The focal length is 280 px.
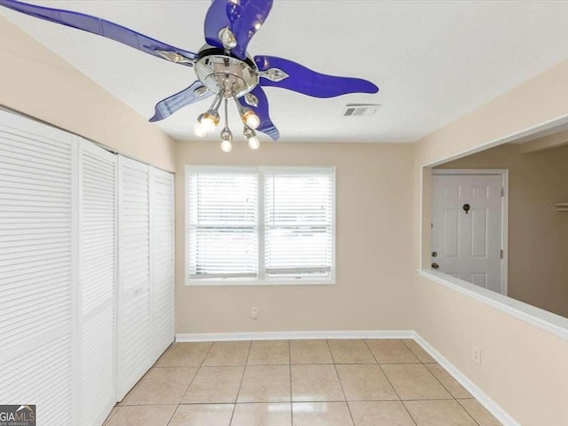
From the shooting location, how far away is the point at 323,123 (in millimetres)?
2674

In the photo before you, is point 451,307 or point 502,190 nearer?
point 451,307

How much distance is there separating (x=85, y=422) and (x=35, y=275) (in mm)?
1092

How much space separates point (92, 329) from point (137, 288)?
602 millimetres

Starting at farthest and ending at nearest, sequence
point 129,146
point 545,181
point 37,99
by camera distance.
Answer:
point 545,181, point 129,146, point 37,99

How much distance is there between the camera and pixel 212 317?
3.40 m

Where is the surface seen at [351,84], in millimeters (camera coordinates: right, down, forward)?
(279, -525, 1115)

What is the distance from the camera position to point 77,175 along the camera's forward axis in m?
1.75

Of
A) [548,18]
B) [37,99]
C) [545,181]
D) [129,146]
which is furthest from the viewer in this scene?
[545,181]

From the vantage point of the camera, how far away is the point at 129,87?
1.97 meters

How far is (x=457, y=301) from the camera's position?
2.55m

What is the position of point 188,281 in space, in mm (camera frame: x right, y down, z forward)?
(-1155, 838, 3375)

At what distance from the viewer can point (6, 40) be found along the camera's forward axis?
1.32 m

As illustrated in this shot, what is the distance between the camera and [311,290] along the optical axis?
11.2 ft

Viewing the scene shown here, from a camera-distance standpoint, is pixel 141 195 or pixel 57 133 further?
pixel 141 195

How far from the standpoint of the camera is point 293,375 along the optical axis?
2.63m

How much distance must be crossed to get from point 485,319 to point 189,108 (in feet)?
9.81

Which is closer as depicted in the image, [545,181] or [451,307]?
[451,307]

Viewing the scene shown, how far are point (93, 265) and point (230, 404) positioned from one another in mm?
1526

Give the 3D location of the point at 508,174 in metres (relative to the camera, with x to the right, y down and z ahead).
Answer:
(2.71, -0.47, 3.23)

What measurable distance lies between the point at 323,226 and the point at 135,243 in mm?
2045

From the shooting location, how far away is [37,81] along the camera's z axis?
1477 millimetres

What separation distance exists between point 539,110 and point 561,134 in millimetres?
1689
